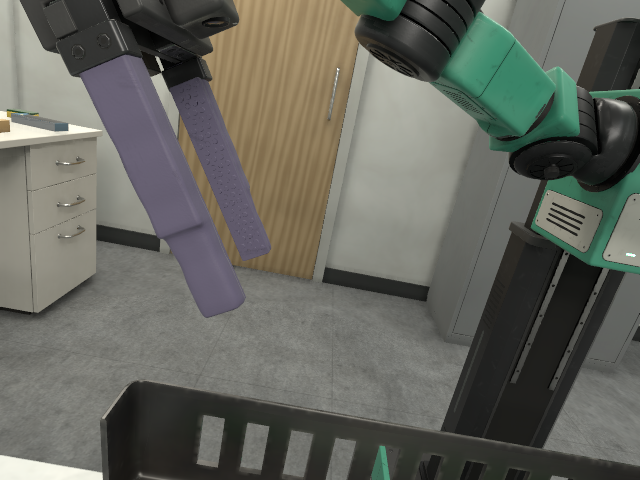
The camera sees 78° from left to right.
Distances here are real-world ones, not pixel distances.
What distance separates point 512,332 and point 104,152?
2.285 metres

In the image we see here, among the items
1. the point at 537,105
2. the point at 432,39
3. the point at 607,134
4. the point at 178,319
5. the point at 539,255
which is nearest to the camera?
the point at 432,39

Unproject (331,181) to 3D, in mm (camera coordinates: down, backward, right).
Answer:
(-332, -2251, 65)

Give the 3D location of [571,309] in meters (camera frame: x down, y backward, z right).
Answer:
(0.124, -0.706, 0.447)

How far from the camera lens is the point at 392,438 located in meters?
0.212

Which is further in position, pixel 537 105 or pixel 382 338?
pixel 382 338

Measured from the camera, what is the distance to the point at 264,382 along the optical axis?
1.501m

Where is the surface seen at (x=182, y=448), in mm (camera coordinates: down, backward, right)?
(114, -217, -75)

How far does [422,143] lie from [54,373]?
6.366 ft

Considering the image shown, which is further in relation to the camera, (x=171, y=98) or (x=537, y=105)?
(x=171, y=98)

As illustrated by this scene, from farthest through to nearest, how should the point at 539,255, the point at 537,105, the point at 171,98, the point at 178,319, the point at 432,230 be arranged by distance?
the point at 432,230 > the point at 171,98 > the point at 178,319 > the point at 539,255 > the point at 537,105

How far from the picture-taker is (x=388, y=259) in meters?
2.388

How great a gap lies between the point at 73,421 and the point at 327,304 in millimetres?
1278

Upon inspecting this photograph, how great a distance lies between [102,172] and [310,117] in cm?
123.9

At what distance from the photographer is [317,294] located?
7.461ft

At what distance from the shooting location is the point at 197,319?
5.945ft

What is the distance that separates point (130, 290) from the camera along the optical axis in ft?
6.363

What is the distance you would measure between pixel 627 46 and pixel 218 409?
0.721 meters

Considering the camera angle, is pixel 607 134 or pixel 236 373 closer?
pixel 607 134

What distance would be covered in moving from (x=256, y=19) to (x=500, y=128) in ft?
6.253

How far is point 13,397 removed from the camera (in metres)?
1.227

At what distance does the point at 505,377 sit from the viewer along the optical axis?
2.482ft

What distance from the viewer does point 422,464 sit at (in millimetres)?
964
